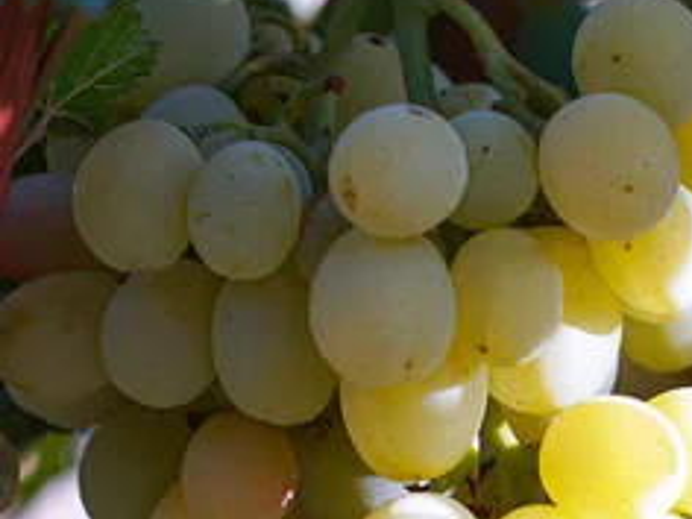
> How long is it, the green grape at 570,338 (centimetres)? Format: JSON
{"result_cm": 2.2}
